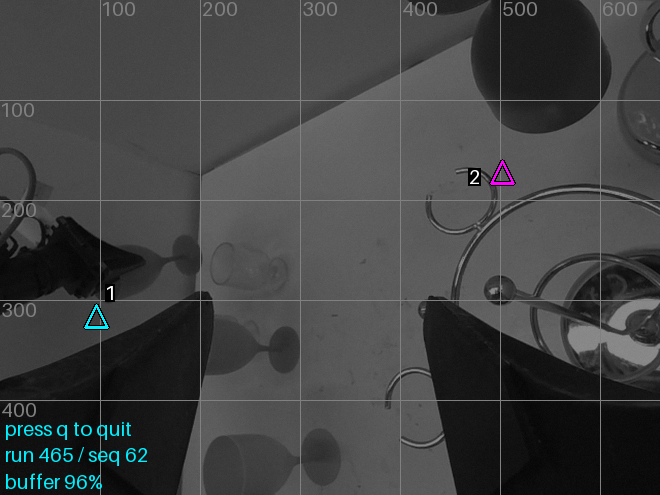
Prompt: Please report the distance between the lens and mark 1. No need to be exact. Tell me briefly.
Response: 0.80 m from the camera.

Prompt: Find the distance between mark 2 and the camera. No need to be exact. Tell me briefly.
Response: Approximately 0.54 m.

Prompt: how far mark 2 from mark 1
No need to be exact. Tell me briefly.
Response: roughly 0.72 m

